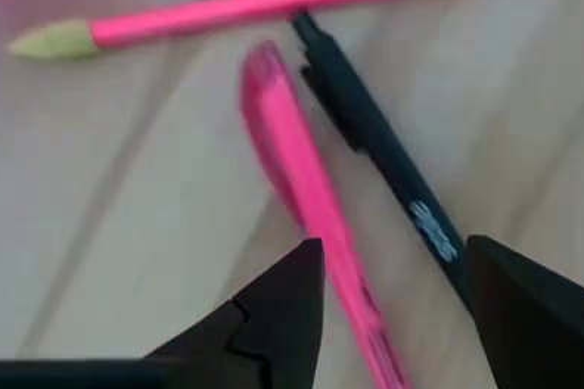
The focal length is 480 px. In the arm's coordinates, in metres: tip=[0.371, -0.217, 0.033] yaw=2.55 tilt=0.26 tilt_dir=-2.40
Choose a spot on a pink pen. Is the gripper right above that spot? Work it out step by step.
Pink pen: at (314, 207)
Going straight down, the gripper lands at: (375, 221)
Error right in the picture ≈ -0.018 m
Error up in the picture ≈ 0.005 m
Picture right, in the arm's axes = (cos(yaw), sin(yaw)) = (cos(2.55), sin(2.55)) = (-0.830, 0.558)
Picture up, in the arm's axes = (-sin(yaw), cos(yaw)) = (-0.558, -0.830)
Move = error right × picture right + error up × picture up = -0.018 × (-0.830, 0.558) + 0.005 × (-0.558, -0.830) = (0.012, -0.014) m
Goal = tip + move = (0.371, -0.217) + (0.012, -0.014) = (0.383, -0.231) m
Distance to move = √(0.012² + (-0.014)²) = 0.018 m
Lined up (within 0.02 m)? 0.018 < 0.02, so yes
